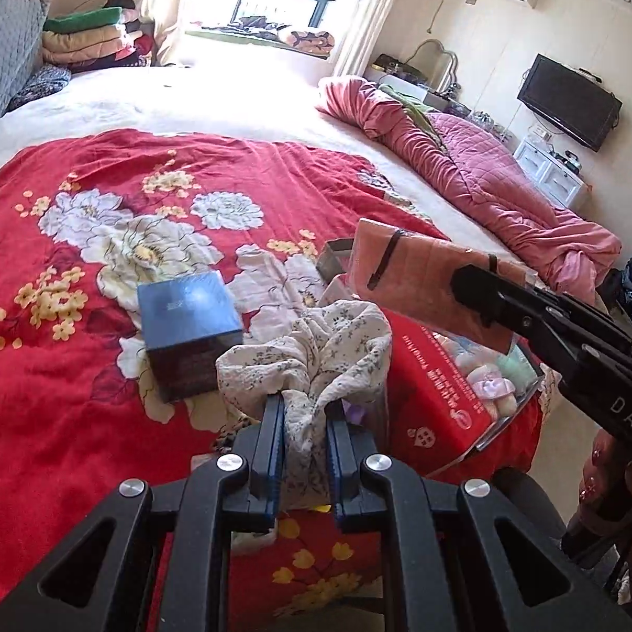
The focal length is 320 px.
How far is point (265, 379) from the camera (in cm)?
11.7
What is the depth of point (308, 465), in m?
0.104
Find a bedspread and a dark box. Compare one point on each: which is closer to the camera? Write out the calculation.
Bedspread: pixel (476, 174), depth: about 79.7 cm
Dark box: pixel (191, 318), depth: about 23.0 cm
Depths: 23.0 < 79.7
Closer: dark box
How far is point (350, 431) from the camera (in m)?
0.094
